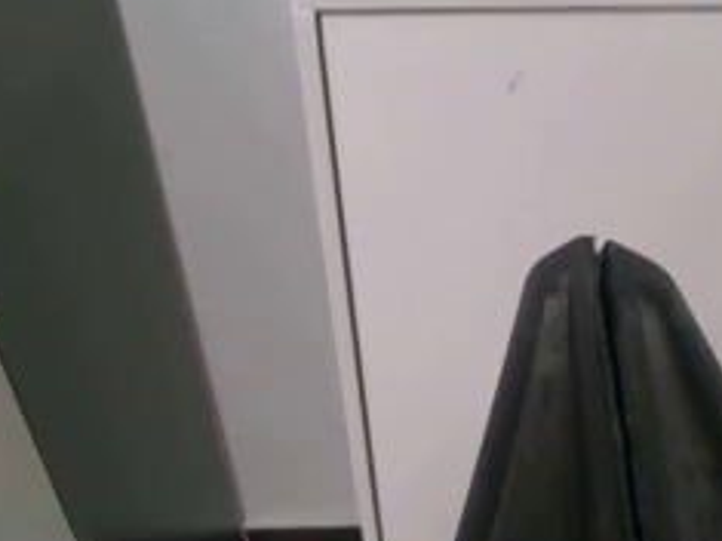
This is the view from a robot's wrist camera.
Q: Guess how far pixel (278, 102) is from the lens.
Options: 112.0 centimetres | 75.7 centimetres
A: 75.7 centimetres
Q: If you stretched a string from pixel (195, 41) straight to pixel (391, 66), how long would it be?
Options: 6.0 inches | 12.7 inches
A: 12.7 inches
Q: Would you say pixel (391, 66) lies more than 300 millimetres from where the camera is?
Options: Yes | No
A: Yes
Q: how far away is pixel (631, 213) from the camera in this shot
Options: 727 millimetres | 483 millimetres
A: 483 millimetres
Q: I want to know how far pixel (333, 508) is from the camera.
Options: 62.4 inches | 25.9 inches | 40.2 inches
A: 40.2 inches
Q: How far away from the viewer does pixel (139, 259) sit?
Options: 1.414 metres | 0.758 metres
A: 0.758 metres
